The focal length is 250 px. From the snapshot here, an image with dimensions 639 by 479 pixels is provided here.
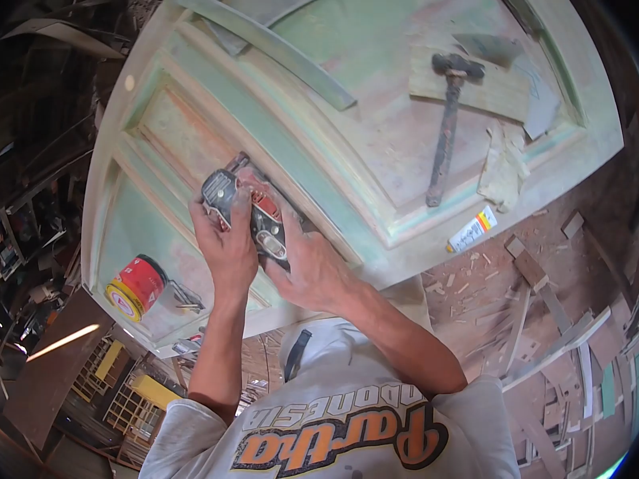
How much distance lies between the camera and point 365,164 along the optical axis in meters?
0.38

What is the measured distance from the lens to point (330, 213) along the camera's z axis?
0.43 m

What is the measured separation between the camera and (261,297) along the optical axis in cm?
59.3

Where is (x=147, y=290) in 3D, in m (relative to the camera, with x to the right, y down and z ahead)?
(-0.500, 0.145, 0.576)

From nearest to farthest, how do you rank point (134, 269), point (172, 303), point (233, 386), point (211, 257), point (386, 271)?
point (211, 257) → point (233, 386) → point (386, 271) → point (134, 269) → point (172, 303)

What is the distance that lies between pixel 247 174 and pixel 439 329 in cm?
190.6

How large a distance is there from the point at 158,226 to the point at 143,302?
225 mm

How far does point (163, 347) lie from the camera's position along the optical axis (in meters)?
1.10

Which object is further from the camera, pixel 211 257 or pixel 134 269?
pixel 134 269

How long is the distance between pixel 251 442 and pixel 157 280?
588 millimetres

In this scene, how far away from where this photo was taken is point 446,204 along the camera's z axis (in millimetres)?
385

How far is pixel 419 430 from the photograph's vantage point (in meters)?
0.20

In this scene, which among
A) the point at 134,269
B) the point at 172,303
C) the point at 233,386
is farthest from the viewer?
the point at 172,303

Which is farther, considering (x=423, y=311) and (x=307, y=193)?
(x=423, y=311)

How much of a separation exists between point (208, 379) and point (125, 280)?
45.1cm

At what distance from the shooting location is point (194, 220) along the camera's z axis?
29.1 cm

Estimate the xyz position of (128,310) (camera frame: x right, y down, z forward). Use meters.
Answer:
(-0.561, 0.205, 0.539)

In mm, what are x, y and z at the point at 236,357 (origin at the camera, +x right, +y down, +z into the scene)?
(-128, 183, 336)

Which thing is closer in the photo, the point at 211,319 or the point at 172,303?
the point at 211,319

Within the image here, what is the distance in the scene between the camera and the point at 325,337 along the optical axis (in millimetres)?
555

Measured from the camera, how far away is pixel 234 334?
12.59 inches

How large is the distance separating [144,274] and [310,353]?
1.725 ft

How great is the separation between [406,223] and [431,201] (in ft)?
0.22
